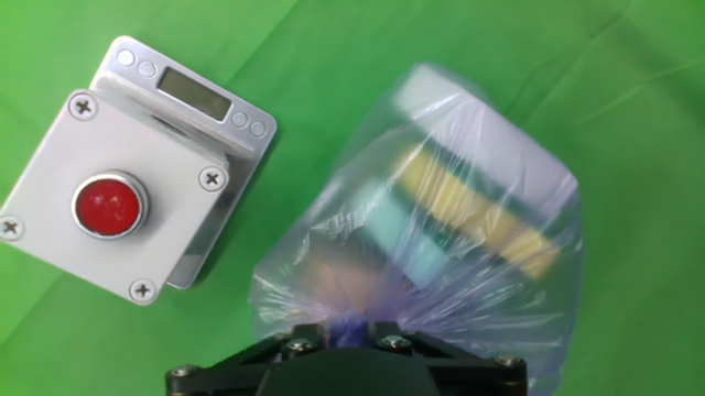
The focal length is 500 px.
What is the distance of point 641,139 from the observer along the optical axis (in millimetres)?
398

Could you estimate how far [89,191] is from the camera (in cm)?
20.5

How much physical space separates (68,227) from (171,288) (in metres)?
0.125

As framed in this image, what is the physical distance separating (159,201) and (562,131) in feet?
0.969

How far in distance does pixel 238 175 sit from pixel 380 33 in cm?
13.4

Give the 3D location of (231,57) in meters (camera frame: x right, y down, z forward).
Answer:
(-0.078, -0.086, 0.315)

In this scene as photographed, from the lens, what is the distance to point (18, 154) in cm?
29.6

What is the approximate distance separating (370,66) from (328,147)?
62mm

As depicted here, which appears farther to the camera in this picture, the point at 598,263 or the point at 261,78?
the point at 598,263

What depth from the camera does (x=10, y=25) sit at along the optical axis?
284mm

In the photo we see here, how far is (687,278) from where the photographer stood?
0.434m

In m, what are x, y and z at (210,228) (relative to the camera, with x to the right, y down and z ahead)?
(-0.093, 0.022, 0.320)

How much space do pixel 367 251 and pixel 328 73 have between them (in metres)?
0.145

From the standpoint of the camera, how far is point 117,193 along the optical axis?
0.680 ft

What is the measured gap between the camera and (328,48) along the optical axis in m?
0.328

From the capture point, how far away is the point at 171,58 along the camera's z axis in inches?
11.82

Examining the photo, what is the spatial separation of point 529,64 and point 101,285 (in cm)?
30.9

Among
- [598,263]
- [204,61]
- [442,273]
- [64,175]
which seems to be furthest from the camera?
[598,263]

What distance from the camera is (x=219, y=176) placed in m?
0.229

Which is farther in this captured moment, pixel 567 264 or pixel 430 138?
pixel 567 264

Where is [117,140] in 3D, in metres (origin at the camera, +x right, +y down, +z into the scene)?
(-0.103, -0.023, 0.215)

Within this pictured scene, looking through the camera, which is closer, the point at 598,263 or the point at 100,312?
the point at 100,312

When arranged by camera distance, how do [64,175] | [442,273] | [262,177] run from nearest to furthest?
[64,175] → [442,273] → [262,177]
